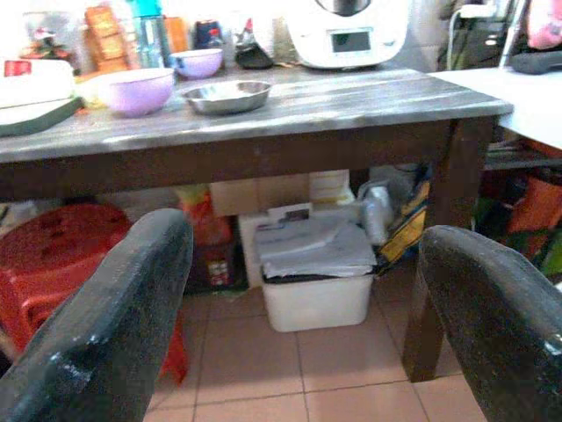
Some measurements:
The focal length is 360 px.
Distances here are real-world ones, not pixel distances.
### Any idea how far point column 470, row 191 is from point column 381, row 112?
0.240 meters.

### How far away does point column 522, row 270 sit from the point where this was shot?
0.071 meters.

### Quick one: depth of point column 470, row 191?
0.628 meters.

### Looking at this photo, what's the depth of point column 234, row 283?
1.258 meters.

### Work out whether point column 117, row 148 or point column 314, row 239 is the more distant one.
Point column 314, row 239.

